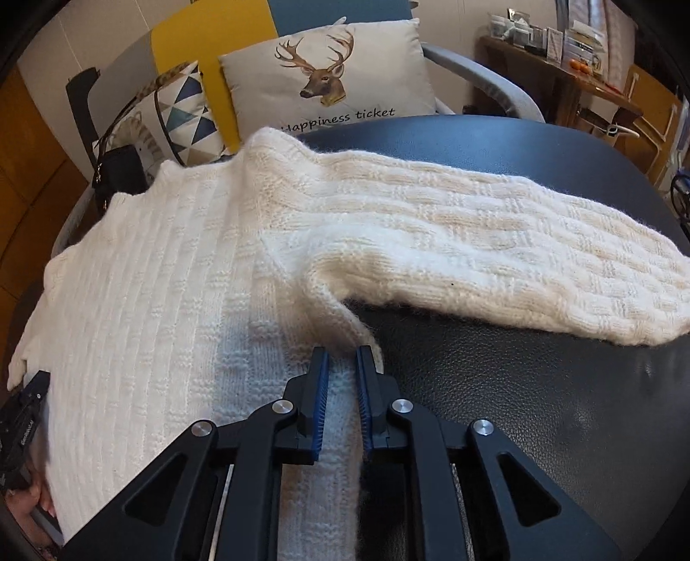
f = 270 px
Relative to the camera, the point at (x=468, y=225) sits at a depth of 141 mm.
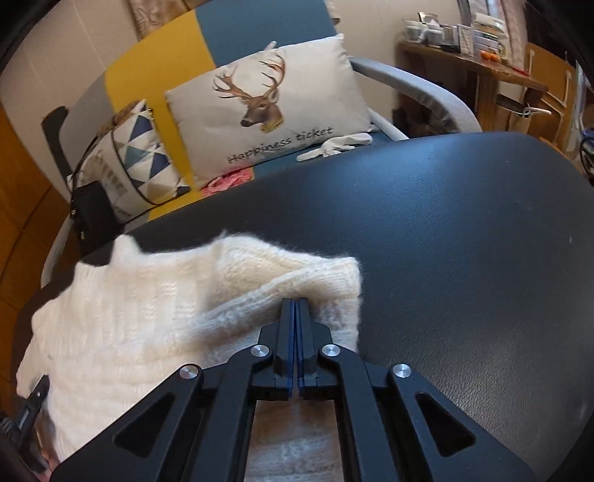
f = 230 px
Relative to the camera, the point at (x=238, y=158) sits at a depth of 542 mm.
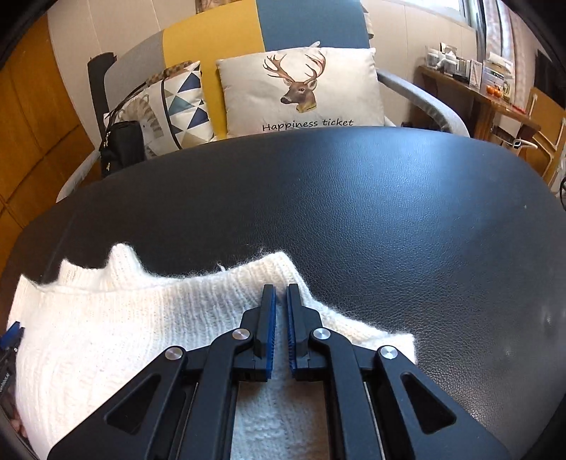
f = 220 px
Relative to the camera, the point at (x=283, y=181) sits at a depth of 204 mm.
